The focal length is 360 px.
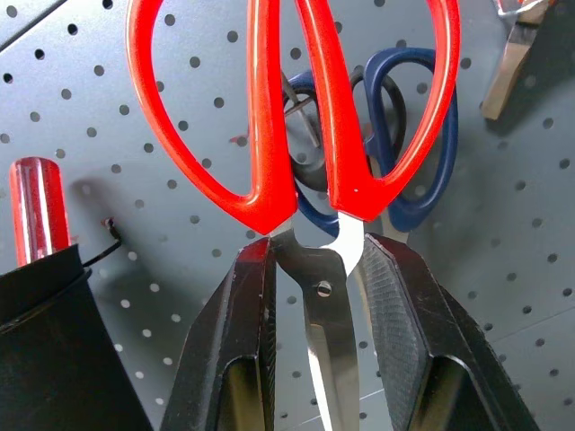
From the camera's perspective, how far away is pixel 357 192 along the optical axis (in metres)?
0.09

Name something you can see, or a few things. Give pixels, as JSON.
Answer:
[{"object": "blue-handled scissors", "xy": [446, 158]}, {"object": "red handles", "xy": [260, 107]}]

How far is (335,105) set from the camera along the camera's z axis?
0.09 meters

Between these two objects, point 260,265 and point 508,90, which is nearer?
point 260,265

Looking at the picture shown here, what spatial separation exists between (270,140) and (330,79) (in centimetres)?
2.1

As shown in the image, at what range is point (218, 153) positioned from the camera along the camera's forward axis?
0.725ft

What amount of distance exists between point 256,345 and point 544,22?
0.23 metres

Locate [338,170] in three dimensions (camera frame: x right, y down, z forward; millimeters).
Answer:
(13, -12, 92)

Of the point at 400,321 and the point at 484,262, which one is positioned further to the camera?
the point at 484,262

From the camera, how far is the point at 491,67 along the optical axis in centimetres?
19.5

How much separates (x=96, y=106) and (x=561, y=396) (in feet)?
1.23

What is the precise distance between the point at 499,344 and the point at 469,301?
4.3 centimetres

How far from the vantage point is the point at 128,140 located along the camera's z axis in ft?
0.73

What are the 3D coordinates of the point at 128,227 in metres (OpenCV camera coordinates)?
(-0.107, 0.007, 0.236)

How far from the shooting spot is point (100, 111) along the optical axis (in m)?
0.22

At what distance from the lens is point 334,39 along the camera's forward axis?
8.8 centimetres

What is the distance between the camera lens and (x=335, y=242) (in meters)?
0.10
